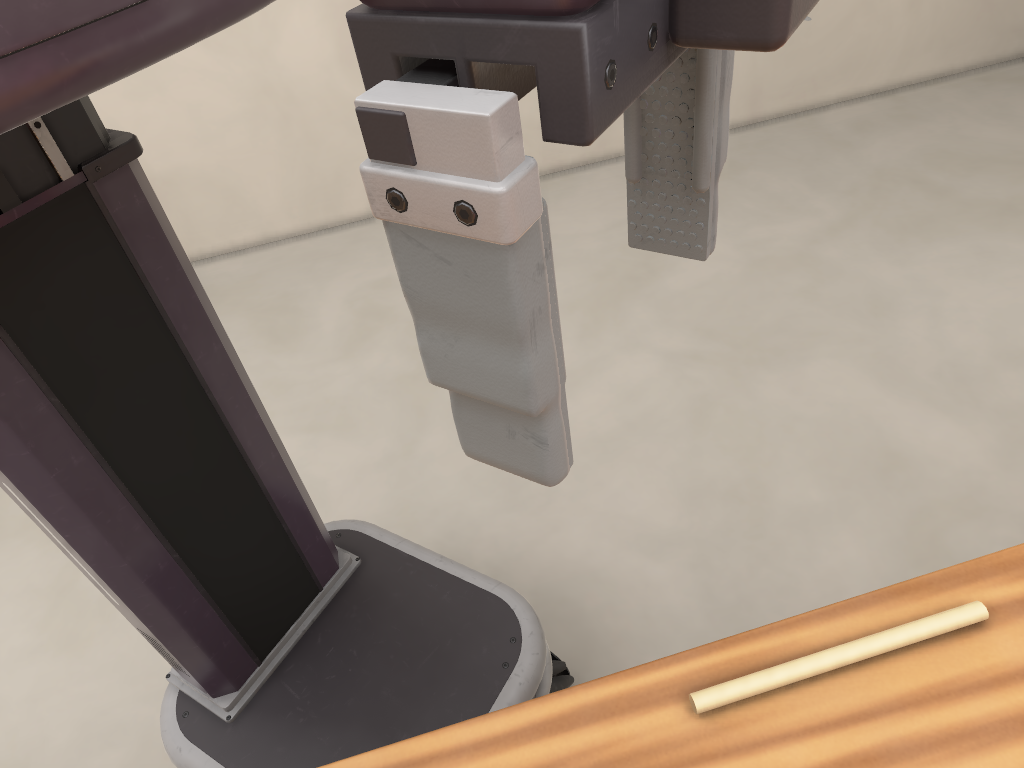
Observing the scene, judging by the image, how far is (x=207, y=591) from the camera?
83.6 cm

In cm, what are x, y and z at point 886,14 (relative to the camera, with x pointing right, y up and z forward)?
(121.0, 119.3, 234.9)

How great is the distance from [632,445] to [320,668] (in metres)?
0.774

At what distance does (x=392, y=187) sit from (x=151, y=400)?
0.666m

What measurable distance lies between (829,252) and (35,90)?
1886 mm

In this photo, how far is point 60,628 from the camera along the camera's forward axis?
4.436 ft

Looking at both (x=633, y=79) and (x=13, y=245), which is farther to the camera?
(x=13, y=245)

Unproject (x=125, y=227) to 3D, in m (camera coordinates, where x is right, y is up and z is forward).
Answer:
(-0.339, 0.137, 0.639)

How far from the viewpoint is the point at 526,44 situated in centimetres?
11.6

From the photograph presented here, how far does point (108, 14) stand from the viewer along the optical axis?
1.131ft

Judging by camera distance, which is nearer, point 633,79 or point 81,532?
point 633,79

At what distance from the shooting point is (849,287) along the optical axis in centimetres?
177.3

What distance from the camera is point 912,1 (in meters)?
2.343

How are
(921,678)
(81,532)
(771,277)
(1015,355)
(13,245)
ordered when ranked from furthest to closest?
(771,277) → (1015,355) → (81,532) → (13,245) → (921,678)

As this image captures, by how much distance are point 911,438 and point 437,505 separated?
0.934 m

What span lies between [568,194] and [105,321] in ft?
5.969

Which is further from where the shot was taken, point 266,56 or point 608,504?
point 266,56

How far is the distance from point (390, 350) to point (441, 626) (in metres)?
0.972

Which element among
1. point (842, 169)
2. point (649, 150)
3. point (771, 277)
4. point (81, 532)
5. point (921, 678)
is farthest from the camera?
point (842, 169)

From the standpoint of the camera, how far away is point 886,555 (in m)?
1.236

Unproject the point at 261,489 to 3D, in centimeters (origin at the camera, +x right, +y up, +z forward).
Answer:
(-29.8, -12.6, 86.6)

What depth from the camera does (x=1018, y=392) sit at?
4.788 ft

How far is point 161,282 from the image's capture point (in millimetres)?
683
